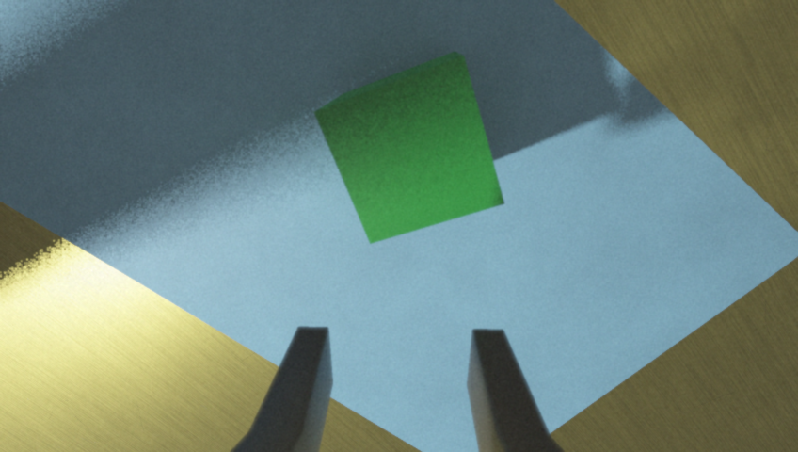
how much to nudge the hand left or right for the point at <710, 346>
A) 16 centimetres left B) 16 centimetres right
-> B
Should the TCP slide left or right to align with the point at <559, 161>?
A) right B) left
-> A
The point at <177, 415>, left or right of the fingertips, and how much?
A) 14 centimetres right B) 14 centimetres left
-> B
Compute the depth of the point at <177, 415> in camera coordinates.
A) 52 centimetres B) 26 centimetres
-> B
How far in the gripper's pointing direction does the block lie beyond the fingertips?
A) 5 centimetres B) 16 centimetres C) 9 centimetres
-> A
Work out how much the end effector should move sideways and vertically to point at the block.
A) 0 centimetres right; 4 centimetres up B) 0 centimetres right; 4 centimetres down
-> A
